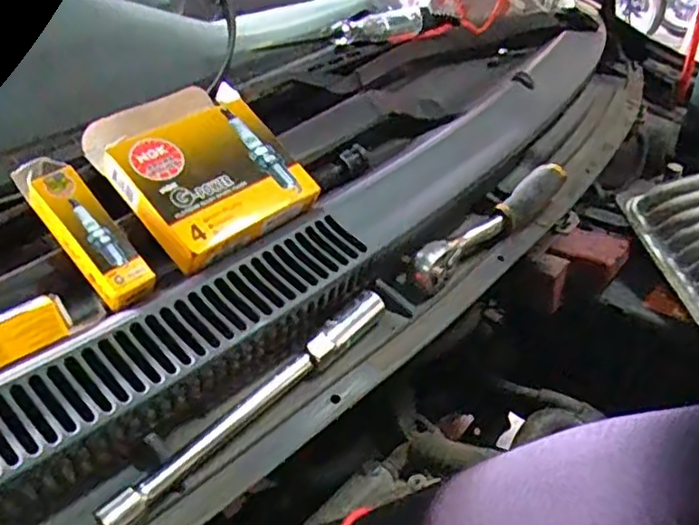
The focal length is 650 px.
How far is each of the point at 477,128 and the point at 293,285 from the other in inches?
9.82

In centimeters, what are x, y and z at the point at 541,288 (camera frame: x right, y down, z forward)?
(17.1, 2.3, 57.8)

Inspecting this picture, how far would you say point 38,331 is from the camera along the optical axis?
34.4 cm

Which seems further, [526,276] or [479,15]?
[479,15]

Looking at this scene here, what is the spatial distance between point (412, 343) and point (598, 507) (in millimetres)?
165

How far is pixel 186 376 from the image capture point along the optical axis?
33.8 centimetres

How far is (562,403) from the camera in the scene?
605 millimetres

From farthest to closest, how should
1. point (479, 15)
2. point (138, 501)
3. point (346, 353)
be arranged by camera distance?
point (479, 15)
point (346, 353)
point (138, 501)

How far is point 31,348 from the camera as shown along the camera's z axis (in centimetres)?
34.1

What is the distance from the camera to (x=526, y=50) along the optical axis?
2.336ft

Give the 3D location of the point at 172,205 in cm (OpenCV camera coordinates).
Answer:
(-10.5, -3.4, 38.4)

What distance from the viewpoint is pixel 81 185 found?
0.371 m

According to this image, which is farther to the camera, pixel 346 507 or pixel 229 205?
pixel 346 507

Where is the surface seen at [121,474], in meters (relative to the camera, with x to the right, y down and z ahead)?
(-0.119, 0.111, 0.338)

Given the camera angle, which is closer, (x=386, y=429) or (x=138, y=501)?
(x=138, y=501)

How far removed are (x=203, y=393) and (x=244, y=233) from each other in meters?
0.101

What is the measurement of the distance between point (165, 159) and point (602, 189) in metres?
0.569

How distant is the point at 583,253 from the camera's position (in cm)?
56.9

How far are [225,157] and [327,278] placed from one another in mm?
102

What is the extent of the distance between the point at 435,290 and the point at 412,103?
203 mm

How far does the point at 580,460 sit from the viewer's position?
287mm

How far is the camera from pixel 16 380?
0.313 m

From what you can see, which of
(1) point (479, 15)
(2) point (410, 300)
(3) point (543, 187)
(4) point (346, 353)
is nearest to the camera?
(4) point (346, 353)
